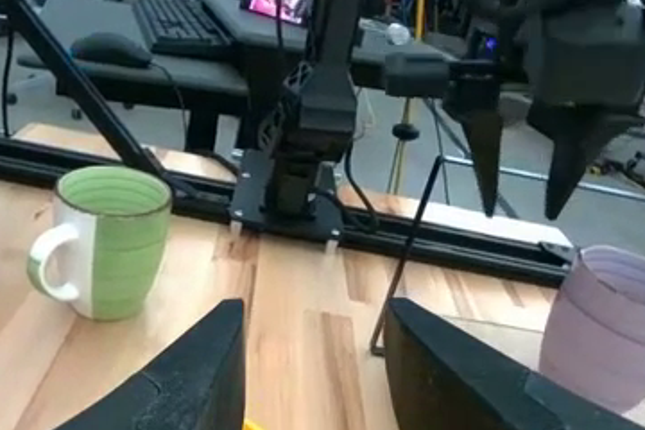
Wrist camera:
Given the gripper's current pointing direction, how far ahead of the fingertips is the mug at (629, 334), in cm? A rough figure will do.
24
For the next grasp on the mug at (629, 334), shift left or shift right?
right
